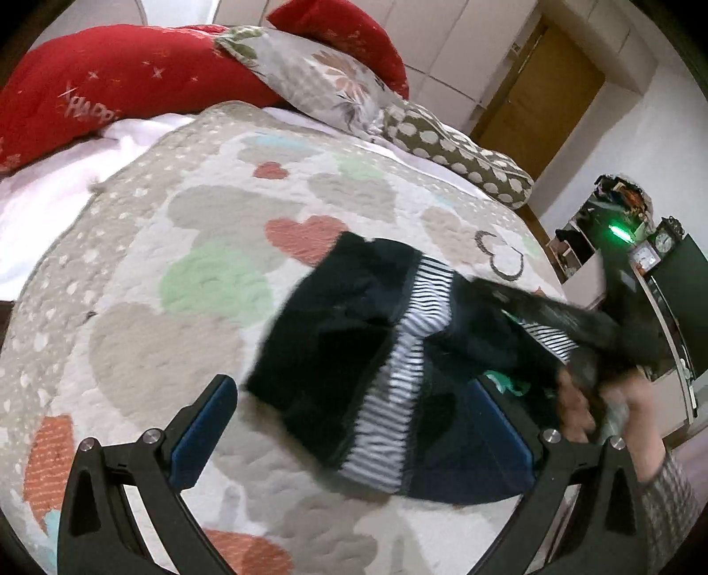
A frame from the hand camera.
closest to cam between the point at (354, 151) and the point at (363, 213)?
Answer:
The point at (363, 213)
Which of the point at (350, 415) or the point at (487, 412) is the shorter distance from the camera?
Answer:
The point at (487, 412)
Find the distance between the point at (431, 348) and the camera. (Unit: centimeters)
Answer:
Around 21.9 centimetres
